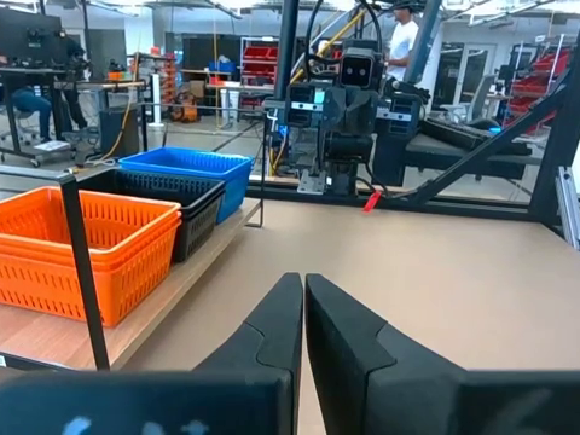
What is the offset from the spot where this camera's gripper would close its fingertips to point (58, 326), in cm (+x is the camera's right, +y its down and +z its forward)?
(-19.0, 6.8, 19.1)

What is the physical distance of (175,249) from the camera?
398 millimetres

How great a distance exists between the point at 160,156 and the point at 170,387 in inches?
24.74

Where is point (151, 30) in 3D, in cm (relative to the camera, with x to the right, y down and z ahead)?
(-117.2, -157.9, 324.1)

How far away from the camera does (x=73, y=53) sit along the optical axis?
307.0 centimetres

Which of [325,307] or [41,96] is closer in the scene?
[325,307]

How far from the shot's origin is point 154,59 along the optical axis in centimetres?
316.9

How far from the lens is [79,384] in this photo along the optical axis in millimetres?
34

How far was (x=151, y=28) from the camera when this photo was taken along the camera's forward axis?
323.3 centimetres

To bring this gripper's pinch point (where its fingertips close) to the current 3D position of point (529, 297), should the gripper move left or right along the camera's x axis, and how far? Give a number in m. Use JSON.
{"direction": "right", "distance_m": 0.261}

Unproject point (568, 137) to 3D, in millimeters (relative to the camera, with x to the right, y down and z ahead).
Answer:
(445, -129, 648)

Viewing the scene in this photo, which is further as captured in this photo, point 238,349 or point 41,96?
point 41,96

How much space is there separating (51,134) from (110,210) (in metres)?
3.438

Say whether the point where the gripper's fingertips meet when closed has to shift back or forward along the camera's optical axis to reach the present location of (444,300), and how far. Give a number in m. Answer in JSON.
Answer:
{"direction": "forward", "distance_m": 0.311}

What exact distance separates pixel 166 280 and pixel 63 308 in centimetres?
9.3

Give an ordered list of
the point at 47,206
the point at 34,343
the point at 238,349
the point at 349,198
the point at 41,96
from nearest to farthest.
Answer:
the point at 238,349 < the point at 34,343 < the point at 47,206 < the point at 349,198 < the point at 41,96

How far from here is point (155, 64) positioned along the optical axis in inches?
125.86

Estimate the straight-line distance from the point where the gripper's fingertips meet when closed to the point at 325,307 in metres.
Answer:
0.027

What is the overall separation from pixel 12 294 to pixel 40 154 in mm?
3250

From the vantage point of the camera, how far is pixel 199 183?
50.7cm

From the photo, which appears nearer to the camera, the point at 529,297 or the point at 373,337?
the point at 373,337

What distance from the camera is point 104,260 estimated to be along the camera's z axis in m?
0.282

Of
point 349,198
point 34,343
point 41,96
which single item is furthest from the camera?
point 41,96

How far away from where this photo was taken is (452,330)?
37.5cm

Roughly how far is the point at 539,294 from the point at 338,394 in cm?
47.2

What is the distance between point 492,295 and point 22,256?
462 millimetres

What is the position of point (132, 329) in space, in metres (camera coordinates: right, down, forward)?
(-0.130, 0.092, 0.314)
